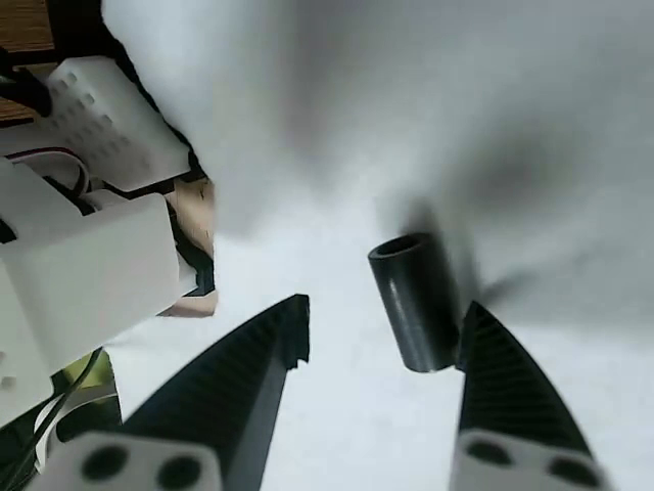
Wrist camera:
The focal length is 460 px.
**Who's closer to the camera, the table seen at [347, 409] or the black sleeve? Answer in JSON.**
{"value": "black sleeve"}

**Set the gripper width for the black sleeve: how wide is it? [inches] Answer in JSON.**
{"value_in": 0.8}

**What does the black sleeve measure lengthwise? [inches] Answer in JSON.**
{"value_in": 1.5}

